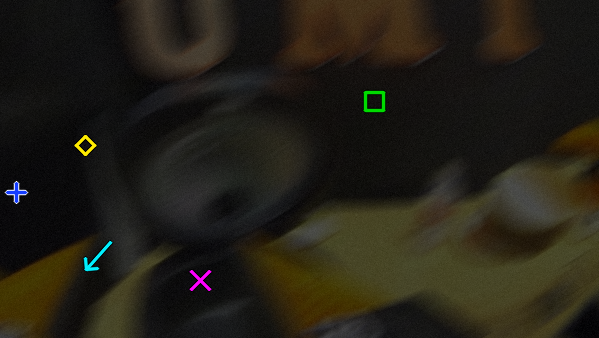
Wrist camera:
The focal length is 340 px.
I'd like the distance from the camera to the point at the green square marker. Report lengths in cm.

76.4 cm.

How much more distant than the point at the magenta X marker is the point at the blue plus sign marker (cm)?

23.9 cm.

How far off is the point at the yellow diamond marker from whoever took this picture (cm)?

93.6 cm.

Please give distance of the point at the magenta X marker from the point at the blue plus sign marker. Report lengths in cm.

63.8 cm.

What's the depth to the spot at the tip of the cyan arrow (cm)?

10.7 cm.

